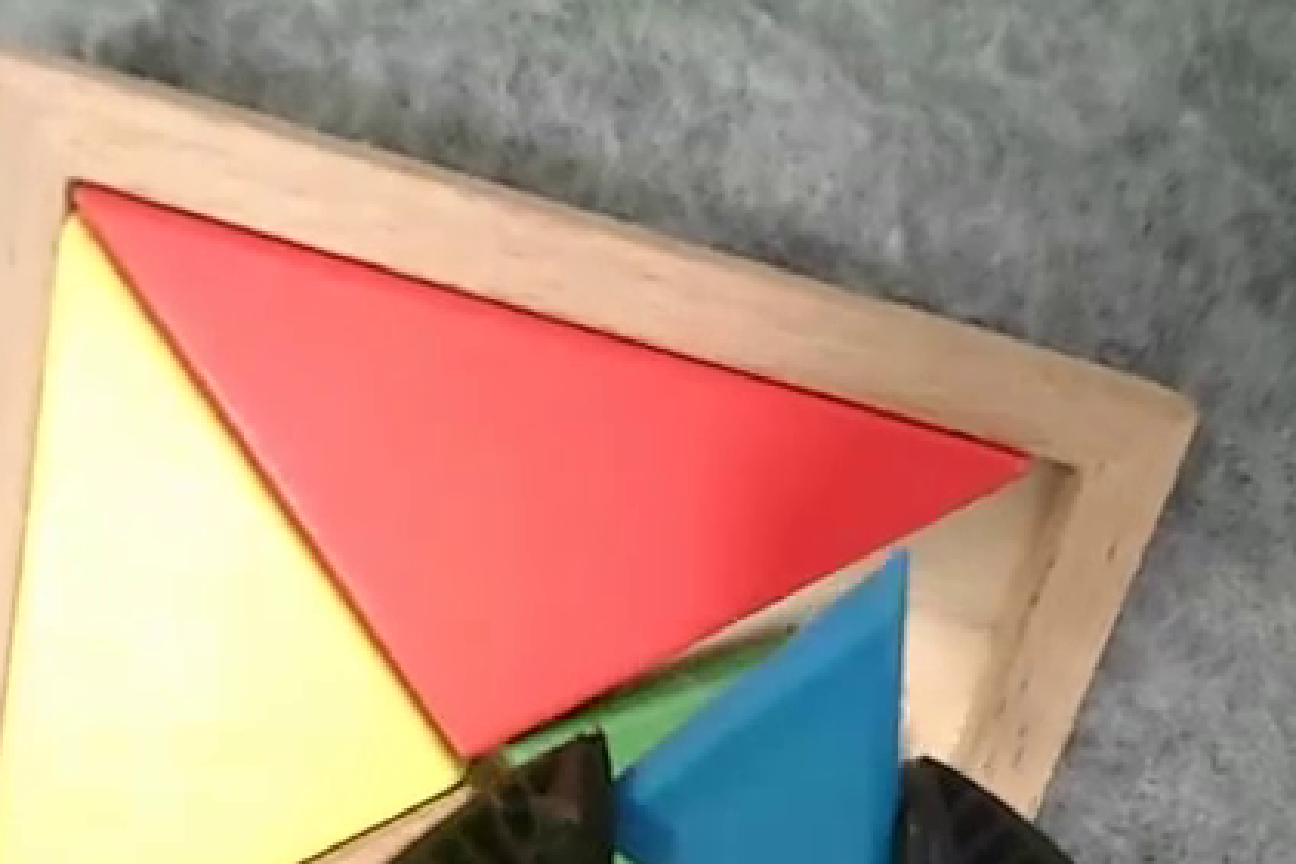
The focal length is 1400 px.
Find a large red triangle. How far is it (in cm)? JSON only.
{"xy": [523, 479], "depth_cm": 15.0}
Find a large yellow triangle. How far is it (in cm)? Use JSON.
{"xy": [183, 664], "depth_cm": 15.7}
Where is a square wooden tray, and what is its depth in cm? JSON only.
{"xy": [560, 236], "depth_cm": 14.0}
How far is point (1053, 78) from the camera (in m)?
0.141
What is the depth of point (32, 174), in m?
0.141
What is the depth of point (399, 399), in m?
0.147
